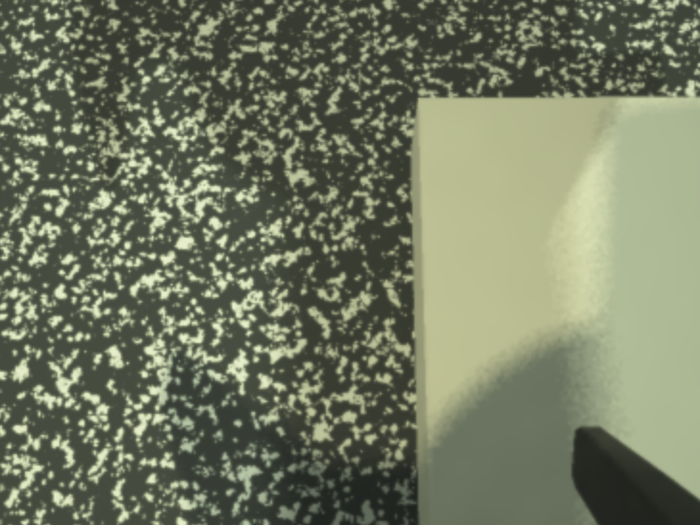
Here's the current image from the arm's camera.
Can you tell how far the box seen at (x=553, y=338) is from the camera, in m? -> 0.164 m.
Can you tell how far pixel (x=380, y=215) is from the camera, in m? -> 0.206 m.
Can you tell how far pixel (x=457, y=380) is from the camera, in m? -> 0.161 m.
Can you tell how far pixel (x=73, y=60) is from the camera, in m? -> 0.226 m.
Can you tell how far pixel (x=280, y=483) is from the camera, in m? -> 0.180 m.
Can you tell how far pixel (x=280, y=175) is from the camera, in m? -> 0.211 m.
